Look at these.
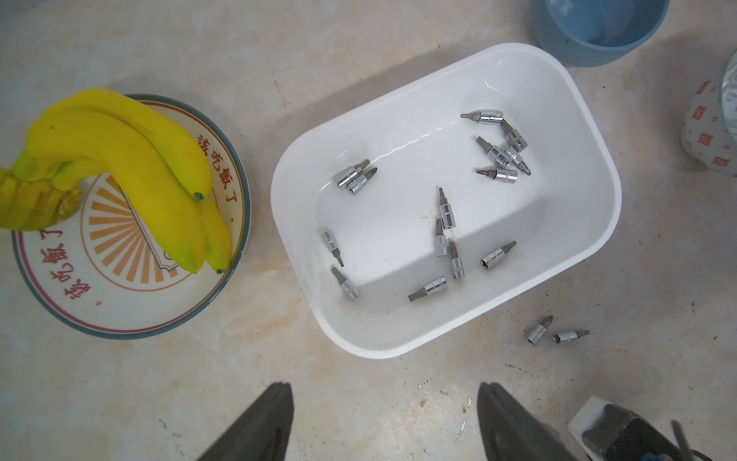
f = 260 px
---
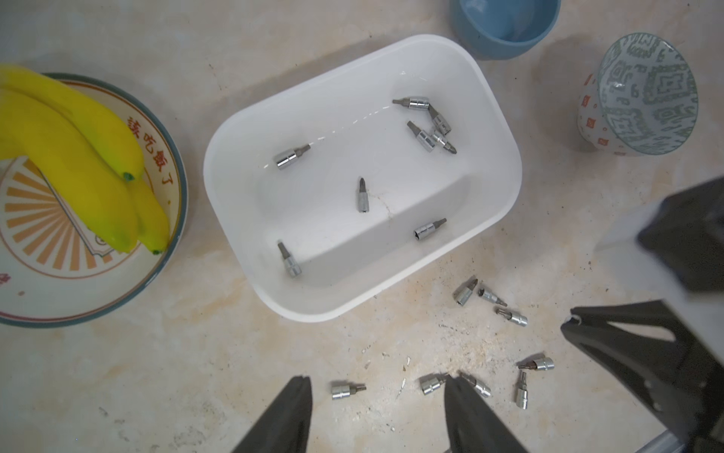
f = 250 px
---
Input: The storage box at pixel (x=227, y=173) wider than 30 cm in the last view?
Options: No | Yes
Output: No
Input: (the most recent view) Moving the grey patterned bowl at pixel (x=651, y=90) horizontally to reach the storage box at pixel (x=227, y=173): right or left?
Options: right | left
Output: left
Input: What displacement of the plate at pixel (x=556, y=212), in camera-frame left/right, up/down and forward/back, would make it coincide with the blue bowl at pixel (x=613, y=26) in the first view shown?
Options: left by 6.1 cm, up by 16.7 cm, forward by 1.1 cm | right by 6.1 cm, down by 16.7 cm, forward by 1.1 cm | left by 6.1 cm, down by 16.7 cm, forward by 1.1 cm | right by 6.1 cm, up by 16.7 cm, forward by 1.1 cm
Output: right by 6.1 cm, up by 16.7 cm, forward by 1.1 cm
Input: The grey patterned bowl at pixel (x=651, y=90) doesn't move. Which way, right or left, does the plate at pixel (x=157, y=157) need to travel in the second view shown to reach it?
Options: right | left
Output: right
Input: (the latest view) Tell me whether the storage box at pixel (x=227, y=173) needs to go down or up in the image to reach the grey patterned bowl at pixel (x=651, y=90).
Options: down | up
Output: up
